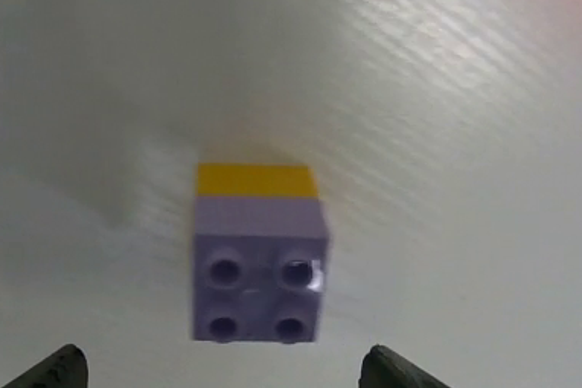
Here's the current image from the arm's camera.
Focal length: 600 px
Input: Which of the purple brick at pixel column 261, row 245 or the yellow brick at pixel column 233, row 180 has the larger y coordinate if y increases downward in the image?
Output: the purple brick
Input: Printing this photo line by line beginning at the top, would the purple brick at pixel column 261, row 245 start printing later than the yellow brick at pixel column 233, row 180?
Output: yes
